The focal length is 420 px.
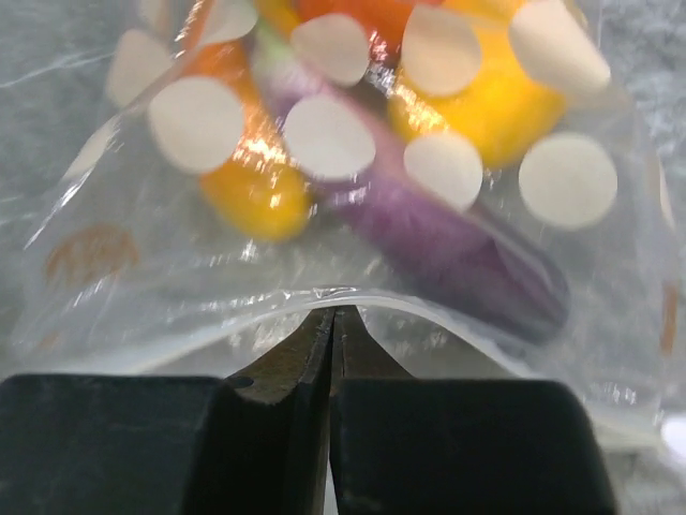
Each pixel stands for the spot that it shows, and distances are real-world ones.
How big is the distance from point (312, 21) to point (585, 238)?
0.149 metres

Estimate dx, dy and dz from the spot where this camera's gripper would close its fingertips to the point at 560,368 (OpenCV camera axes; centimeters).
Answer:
(9.7, 3.1, 3.5)

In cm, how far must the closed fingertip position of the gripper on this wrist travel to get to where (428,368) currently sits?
6.9

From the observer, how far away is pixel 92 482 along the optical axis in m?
0.029

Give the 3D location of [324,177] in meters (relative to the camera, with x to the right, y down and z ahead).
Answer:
(-0.008, -0.024, 0.132)

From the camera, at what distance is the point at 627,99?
0.652 ft

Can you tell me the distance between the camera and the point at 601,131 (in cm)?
19.5

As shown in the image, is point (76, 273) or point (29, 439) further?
point (76, 273)

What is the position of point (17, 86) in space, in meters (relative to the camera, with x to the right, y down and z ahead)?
(-0.188, -0.095, 0.235)

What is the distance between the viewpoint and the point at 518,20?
0.446 feet

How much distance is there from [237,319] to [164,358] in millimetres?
41

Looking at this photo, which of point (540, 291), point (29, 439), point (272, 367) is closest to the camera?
point (29, 439)

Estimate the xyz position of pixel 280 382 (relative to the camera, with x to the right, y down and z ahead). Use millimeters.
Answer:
(-13, 23, 76)

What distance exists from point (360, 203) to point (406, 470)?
11.2 cm

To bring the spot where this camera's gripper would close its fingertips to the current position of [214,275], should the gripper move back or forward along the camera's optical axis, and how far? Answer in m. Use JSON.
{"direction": "forward", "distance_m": 0.052}

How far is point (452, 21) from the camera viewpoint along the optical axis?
0.139 m

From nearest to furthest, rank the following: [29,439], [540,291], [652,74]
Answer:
1. [29,439]
2. [540,291]
3. [652,74]

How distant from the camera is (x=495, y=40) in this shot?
0.453 feet

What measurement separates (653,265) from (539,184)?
0.313ft

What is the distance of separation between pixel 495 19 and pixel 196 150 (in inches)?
4.17

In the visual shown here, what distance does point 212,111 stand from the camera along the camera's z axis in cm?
13.0

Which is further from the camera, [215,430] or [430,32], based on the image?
[430,32]

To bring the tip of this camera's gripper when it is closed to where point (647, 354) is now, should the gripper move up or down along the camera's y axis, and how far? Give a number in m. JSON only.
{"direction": "down", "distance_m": 0.026}

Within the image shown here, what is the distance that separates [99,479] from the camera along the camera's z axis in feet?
0.097

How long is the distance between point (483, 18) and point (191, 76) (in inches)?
3.81

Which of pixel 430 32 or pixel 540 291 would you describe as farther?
pixel 540 291

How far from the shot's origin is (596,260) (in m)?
0.192
